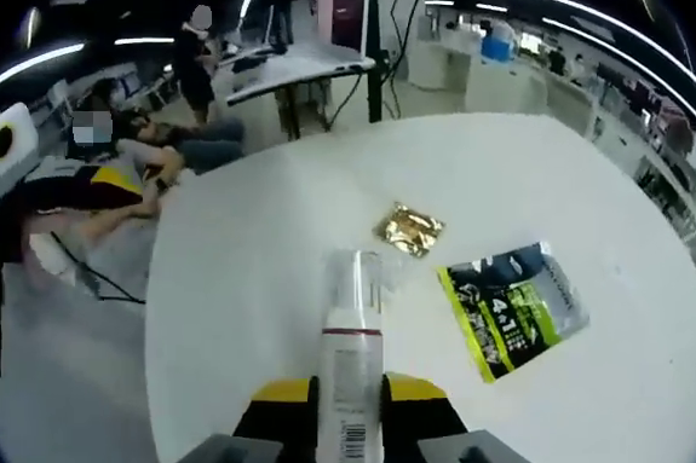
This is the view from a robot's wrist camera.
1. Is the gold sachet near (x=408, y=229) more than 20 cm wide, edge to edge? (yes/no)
no
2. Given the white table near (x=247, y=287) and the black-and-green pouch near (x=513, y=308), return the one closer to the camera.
the black-and-green pouch
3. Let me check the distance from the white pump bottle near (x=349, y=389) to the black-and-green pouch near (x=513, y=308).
approx. 19 cm
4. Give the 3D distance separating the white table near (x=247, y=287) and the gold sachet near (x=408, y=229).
approx. 18 cm
